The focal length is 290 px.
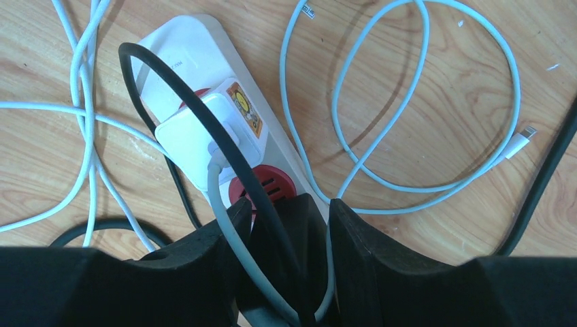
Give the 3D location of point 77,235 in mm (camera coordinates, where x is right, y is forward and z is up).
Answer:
(-148, 199, -47)

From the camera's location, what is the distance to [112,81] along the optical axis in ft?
0.530

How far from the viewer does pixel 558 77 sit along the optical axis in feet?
0.559

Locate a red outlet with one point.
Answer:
(265, 182)

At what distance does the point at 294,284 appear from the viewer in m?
0.101

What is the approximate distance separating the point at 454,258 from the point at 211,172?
8.21 inches

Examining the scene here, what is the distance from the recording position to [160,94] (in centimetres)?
14.4

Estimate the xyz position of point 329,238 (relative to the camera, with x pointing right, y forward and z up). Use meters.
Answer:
(0.017, 0.139, -0.034)

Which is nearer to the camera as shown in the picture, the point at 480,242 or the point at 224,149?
the point at 224,149

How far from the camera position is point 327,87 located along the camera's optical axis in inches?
6.61

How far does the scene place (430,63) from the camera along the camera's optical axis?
164 millimetres

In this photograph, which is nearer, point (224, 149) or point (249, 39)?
point (224, 149)

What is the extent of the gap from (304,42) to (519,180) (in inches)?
6.79

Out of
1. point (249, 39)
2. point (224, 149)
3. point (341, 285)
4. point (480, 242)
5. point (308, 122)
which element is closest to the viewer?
point (224, 149)

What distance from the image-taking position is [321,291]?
111mm

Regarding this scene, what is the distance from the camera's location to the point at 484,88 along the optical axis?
0.171m

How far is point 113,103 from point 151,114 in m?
0.023

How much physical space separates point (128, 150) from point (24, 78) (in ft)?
0.206
